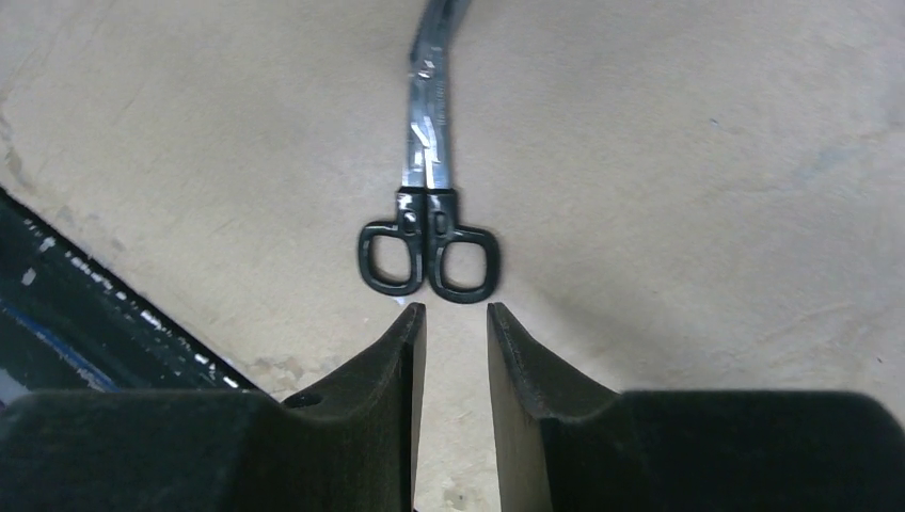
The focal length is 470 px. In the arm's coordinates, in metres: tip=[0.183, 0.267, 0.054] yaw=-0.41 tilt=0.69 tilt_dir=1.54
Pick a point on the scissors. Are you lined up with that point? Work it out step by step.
Scissors: at (425, 226)
Where the gripper would land, going straight down: (489, 274)
Offset right in the picture ≈ -0.027 m
Offset up in the picture ≈ 0.019 m
Picture right, in the arm's axes = (cos(yaw), sin(yaw)) = (cos(-0.41), sin(-0.41)) = (0.917, -0.399)
Picture up, in the arm's axes = (-sin(yaw), cos(yaw)) = (0.399, 0.917)
Move = offset right × picture right + offset up × picture up = -0.027 × (0.917, -0.399) + 0.019 × (0.399, 0.917) = (-0.017, 0.028) m
New position = tip + move = (0.183, 0.267) + (-0.017, 0.028) = (0.166, 0.295) m
Length of the move = √((-0.017)² + 0.028²) = 0.033 m
Lined up (within 0.02 m)? 0.033 ≥ 0.02, so no
